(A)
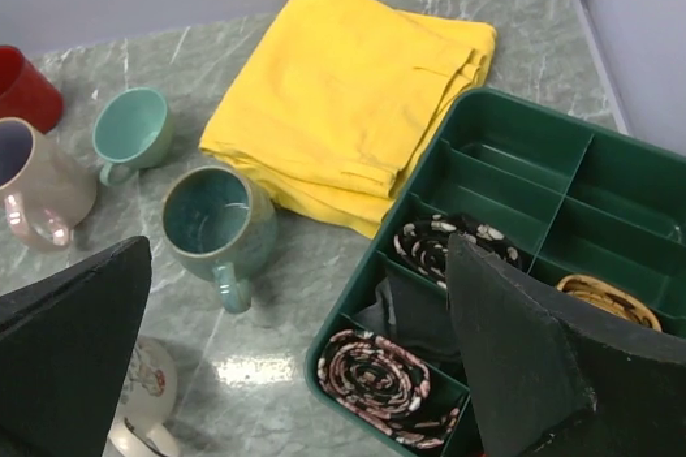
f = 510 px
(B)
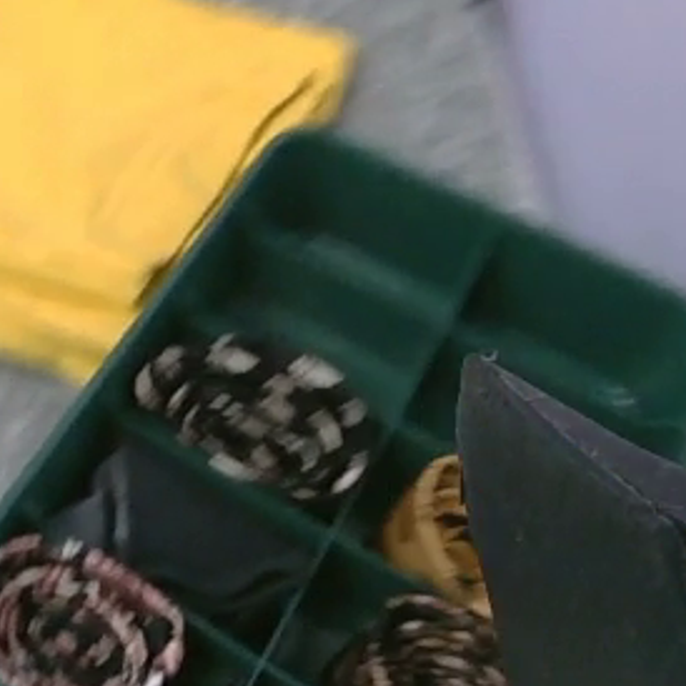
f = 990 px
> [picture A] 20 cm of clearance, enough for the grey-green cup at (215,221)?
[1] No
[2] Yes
2
